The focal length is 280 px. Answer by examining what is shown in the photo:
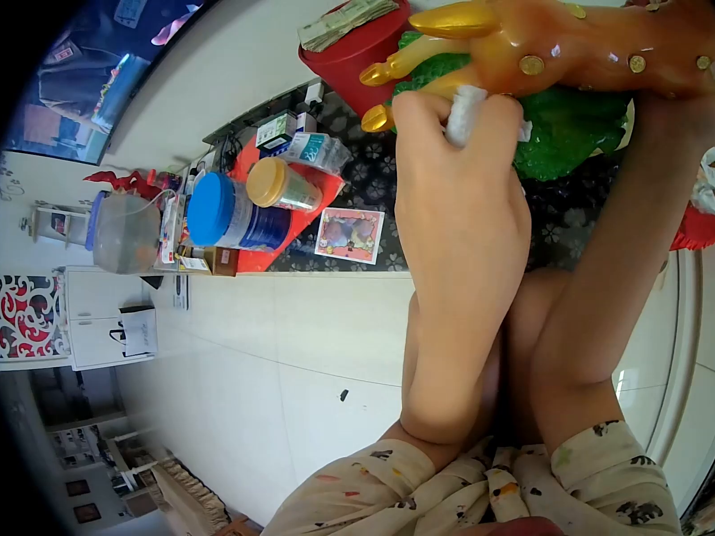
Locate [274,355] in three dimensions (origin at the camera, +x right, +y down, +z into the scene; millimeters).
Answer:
(-378, 377, 1139)

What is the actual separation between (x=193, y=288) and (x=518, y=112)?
182.8 centimetres

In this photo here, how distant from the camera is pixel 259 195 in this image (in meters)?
0.402

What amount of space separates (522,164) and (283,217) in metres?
0.449

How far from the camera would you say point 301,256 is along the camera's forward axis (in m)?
0.524

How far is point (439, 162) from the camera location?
0.111 m

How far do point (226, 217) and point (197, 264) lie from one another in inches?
9.64

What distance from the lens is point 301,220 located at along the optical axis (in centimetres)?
52.8

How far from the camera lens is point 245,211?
431 mm

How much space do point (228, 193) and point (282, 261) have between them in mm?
192

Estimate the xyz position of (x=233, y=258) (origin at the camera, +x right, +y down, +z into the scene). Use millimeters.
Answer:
(-299, -25, 615)

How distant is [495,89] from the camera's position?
0.103 m

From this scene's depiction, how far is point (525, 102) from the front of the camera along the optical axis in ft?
0.377

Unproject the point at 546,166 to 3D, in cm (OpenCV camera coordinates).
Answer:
(10.9, -6.3, 12.7)

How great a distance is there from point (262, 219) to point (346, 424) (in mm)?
818

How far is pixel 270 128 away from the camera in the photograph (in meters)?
0.483

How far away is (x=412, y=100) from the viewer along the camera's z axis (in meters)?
0.107
